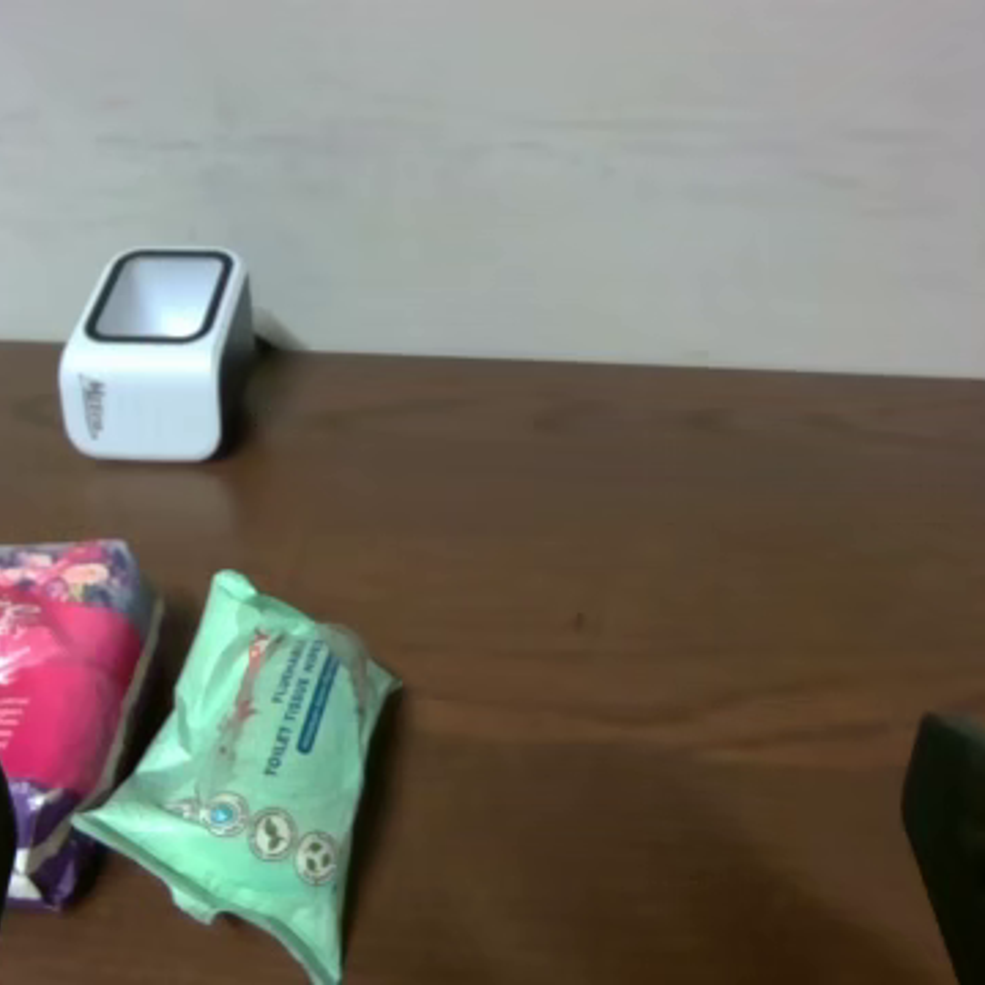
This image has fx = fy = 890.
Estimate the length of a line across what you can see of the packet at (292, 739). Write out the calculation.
Actual size ≈ 10.1 cm
Endpoints: (197, 919), (349, 634)
Size in the image = sqrt((349 - 197)^2 + (919 - 634)^2) = 323 px
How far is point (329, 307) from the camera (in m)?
0.594
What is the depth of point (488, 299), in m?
0.576
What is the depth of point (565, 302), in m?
0.571
